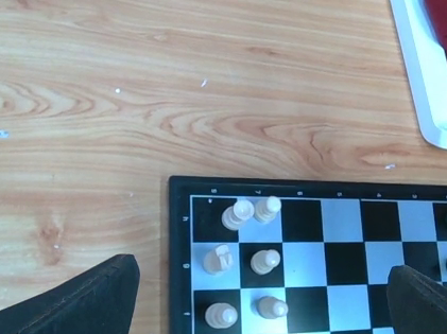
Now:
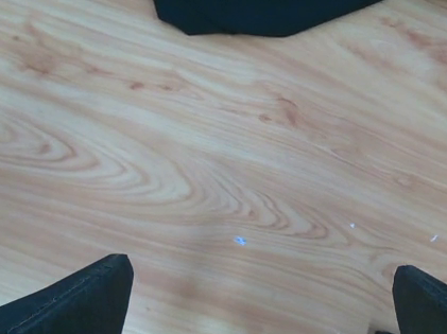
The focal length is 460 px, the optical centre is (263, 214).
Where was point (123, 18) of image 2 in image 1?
out of view
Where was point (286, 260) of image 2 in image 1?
[57, 140]
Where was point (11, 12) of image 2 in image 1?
out of view
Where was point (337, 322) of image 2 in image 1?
[127, 184]
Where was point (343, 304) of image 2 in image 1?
[129, 166]
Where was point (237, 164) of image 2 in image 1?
out of view
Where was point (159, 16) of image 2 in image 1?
out of view
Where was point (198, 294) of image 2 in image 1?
out of view
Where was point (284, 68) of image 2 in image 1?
out of view
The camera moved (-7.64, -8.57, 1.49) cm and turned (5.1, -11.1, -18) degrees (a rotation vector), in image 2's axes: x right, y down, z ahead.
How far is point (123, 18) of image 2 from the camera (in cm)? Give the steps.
In image 1: out of view, so can't triangulate
Depth: about 34.3 cm
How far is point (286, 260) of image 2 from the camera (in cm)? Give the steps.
In image 1: (57, 140)
Lens distortion: small
With the camera's turn undone = (57, 140) rotated by (-5.1, 11.1, 18) degrees = (181, 142)
Shift in y = 142 - 260 = -118 px
Pixels from centre = 142 - 214 = -72 px
Depth = (focal length * move down - pixels from centre * move ahead) / shift = (460 * (-8.57) - (-72) * 1.49) / (-118) = (-3942.2 - (-107.28)) / (-118) = -3834.92 / (-118) = 32.5 cm
